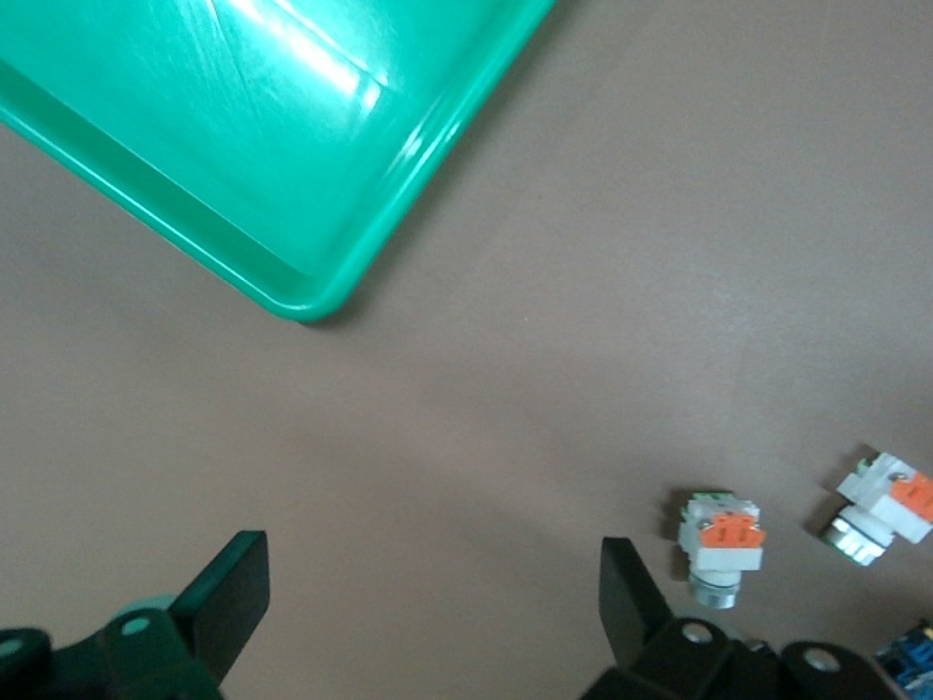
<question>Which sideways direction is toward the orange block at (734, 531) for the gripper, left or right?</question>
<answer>Right.</answer>
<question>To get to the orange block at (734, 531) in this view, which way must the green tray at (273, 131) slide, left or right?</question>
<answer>Right.</answer>
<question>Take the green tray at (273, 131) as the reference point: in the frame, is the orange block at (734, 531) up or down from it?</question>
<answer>Down.</answer>
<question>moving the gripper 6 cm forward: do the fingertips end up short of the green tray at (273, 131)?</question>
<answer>Yes.</answer>
